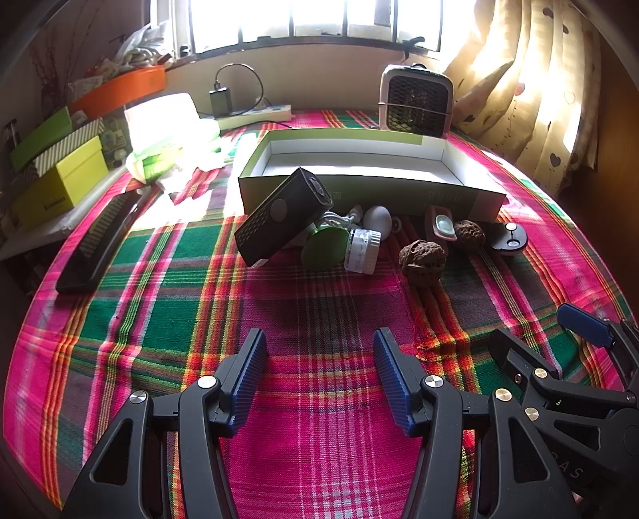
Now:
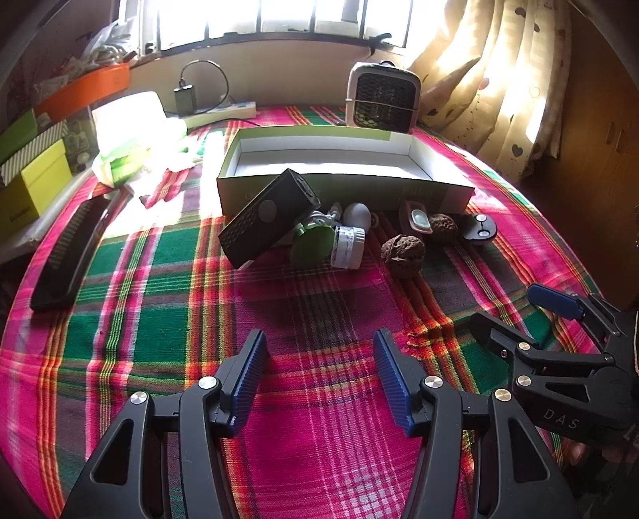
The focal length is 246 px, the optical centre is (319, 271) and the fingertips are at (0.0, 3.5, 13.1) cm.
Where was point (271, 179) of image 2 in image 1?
[285, 178]
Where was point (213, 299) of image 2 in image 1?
[224, 294]
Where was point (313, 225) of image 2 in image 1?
[325, 226]
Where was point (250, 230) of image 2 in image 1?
[262, 229]
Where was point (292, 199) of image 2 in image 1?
[303, 199]
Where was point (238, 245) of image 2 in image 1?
[251, 243]
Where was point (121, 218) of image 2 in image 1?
[149, 213]
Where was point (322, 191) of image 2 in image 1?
[345, 193]
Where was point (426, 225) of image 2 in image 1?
[450, 232]
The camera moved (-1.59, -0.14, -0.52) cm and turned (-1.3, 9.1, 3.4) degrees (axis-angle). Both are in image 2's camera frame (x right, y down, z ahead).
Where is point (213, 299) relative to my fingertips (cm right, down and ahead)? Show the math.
Same point in image 1: (224, 294)
Lens distortion: small
Corrected for the turn = (224, 294) rotated by (1.3, -9.1, -3.4) degrees = (178, 297)
Shift in x = 178 - 213 = -35 px
Pixels from centre = 178 - 319 = -141 px
Depth = (focal length · move right - pixels from centre · move ahead) / shift = (246 · (-1.59) - (-141) · (-0.52)) / (-35) = (-391.14 - 73.32) / (-35) = -464.46 / (-35) = 13.3 cm
Right of the camera ≈ -6.1 cm
Down from the camera ≈ 1.6 cm
Offset = (right, down, depth) - fingertips = (-6.1, 1.6, 13.3) - (0.0, 3.5, 13.1) = (-6.1, -1.9, 0.2) cm
Between the fingers? no
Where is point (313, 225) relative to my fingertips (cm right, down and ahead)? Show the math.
Same point in image 1: (325, 226)
Lens distortion: small
Corrected for the turn = (325, 226) rotated by (1.3, -9.1, -3.4) degrees = (283, 221)
Shift in x = 283 - 313 = -30 px
Pixels from centre = 283 - 319 = -36 px
Depth = (focal length · move right - pixels from centre · move ahead) / shift = (246 · (-1.59) - (-36) · (-0.52)) / (-30) = (-391.14 - 18.72) / (-30) = -409.86 / (-30) = 13.7 cm
Right of the camera = (x - centre x) · depth / focal length = (313 - 319) · 13.7 / 246 = -0.3 cm
Down from the camera = (y - centre y) · depth / focal length = (225 - 271) · 13.7 / 246 = -2.6 cm
Offset = (right, down, depth) - fingertips = (-0.3, -2.6, 13.7) - (0.0, 3.5, 13.1) = (-0.3, -6.1, 0.6) cm
Between the fingers? no
